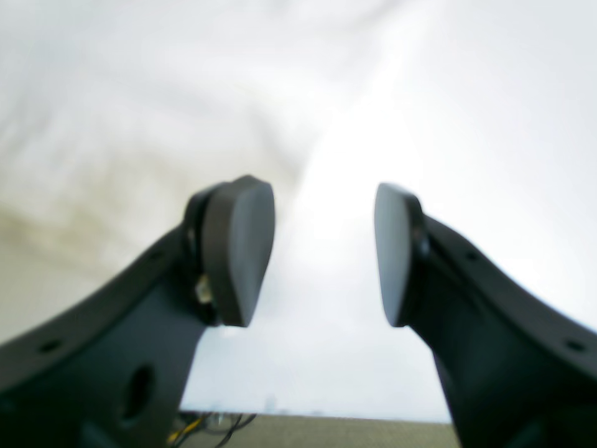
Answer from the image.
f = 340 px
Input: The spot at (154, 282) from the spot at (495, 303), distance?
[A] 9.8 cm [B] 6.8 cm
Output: [B]
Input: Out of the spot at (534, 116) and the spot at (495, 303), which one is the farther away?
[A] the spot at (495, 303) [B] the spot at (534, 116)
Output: [B]
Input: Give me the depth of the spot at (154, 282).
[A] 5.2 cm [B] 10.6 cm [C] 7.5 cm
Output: [C]
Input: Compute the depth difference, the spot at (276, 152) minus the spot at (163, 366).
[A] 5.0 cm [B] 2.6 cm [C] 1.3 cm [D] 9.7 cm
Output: [D]
